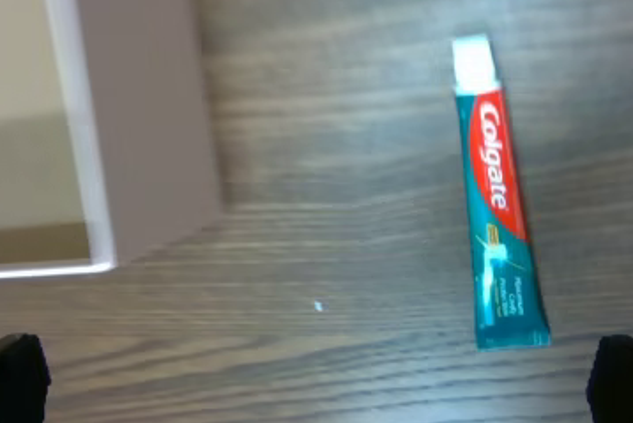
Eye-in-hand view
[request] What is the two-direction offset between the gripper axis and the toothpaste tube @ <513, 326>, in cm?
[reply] 9.1 right, 10.5 down
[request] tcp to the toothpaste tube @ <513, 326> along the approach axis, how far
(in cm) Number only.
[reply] 13.3
